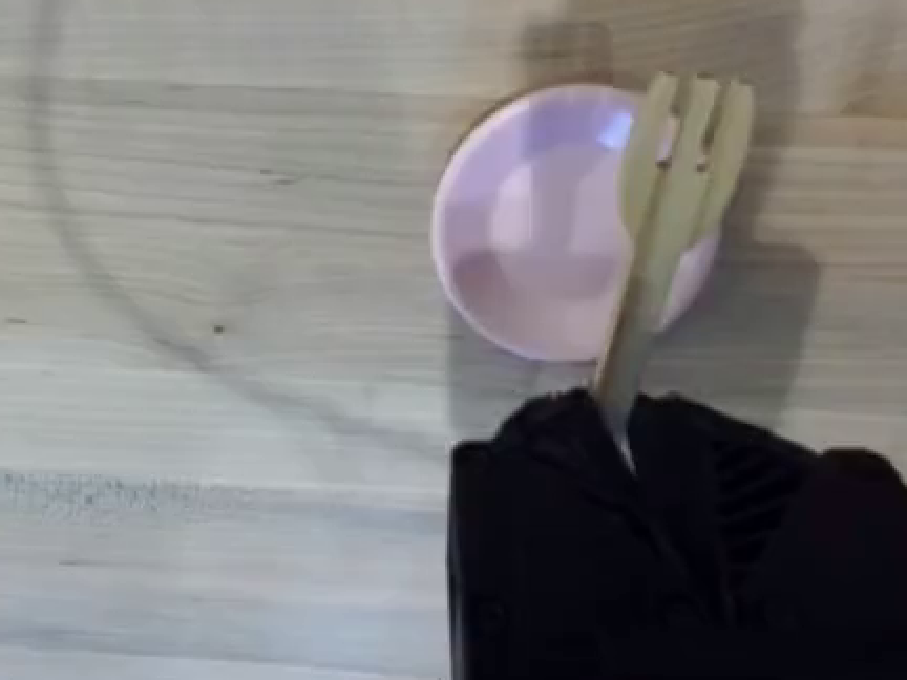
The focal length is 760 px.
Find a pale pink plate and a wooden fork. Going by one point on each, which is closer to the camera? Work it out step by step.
Pale pink plate: pixel (532, 246), depth ~ 22.2 cm
Wooden fork: pixel (677, 189), depth ~ 18.4 cm
Comparison: 18.4 < 22.2
Answer: wooden fork
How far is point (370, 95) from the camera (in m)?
0.21
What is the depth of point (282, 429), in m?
0.26
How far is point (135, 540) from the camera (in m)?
0.29
